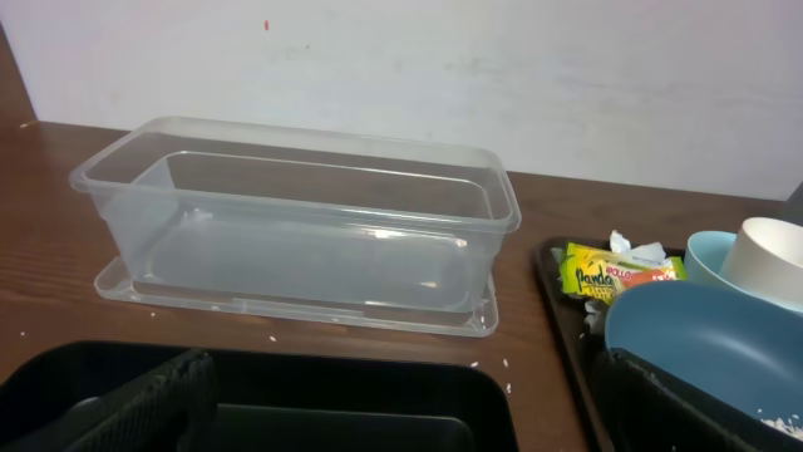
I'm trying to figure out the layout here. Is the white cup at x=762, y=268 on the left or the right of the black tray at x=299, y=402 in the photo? right
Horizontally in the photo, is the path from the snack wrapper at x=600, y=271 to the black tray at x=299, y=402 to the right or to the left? left
